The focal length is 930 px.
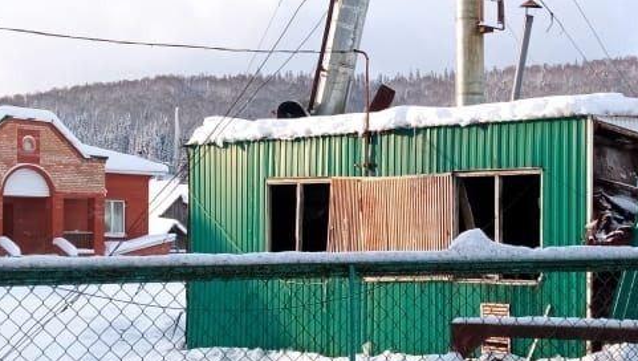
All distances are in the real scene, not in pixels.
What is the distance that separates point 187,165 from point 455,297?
4.90 metres

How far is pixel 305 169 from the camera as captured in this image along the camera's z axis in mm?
12532

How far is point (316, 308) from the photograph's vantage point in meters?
11.6

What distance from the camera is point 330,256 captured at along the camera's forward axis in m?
3.25

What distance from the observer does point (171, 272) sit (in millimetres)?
3055

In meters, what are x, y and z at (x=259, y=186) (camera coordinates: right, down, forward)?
(-0.83, 0.08, 12.98)

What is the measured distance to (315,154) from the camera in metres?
12.4

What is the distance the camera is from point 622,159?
1142 cm

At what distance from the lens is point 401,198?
11.7m

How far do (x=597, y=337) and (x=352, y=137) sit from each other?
338 inches

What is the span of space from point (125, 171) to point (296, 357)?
2054 cm

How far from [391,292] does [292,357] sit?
159 centimetres

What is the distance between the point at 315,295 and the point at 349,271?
27.7ft

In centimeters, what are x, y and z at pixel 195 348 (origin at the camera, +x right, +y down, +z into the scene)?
(-179, 243, 1337)

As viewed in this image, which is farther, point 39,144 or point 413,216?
point 39,144

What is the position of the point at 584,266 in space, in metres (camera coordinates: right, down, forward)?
(1.00, 0.32, 3.52)

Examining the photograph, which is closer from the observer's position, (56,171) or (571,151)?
(571,151)

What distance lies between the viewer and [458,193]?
37.2ft

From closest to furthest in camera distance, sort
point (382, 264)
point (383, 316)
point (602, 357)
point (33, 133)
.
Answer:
point (382, 264)
point (602, 357)
point (383, 316)
point (33, 133)

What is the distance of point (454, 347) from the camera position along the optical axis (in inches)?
145

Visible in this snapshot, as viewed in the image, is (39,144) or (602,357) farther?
(39,144)

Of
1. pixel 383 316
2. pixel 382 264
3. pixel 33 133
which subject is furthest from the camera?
pixel 33 133

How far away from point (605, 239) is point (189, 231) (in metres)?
6.29
